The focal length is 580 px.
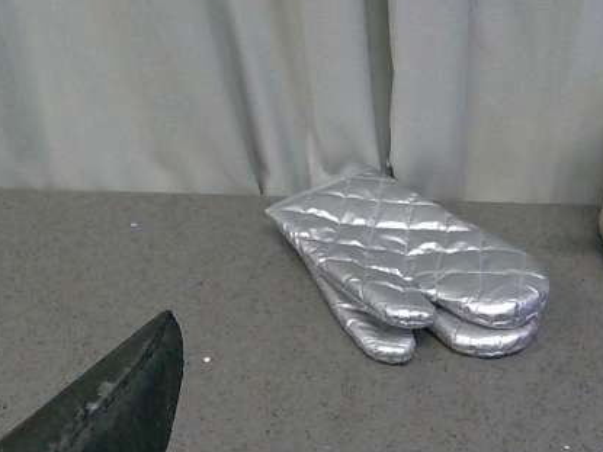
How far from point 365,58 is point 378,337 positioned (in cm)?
28.9

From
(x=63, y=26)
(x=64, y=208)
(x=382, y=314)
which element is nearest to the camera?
(x=382, y=314)

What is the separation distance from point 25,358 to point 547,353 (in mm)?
425

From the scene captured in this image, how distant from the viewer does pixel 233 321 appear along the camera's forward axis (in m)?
0.515

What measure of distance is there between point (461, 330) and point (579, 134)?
11.27 inches

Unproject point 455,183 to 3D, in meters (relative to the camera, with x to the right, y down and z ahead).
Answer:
(0.181, -0.049, 0.664)

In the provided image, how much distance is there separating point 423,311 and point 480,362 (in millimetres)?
71

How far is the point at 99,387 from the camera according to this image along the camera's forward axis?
3.16 inches

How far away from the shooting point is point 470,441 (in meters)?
0.400

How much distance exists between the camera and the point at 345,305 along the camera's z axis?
1.648 ft

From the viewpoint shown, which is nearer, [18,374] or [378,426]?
[378,426]

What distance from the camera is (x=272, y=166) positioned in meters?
0.685

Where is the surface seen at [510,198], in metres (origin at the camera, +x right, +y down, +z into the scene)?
(0.251, -0.033, 0.673)

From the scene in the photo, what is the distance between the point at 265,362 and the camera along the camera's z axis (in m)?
0.474

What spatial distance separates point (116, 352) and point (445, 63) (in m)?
0.539

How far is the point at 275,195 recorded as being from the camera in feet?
2.305

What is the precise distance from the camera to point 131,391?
8.2 cm

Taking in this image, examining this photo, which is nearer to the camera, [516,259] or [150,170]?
[516,259]

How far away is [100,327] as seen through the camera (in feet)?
1.693

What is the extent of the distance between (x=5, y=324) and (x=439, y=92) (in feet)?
1.500

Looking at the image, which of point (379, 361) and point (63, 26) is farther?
point (63, 26)

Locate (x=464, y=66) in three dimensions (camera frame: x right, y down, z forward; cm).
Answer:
(16.6, -16.3, 57.6)

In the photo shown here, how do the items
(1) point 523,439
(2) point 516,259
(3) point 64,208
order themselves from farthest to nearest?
(3) point 64,208
(2) point 516,259
(1) point 523,439
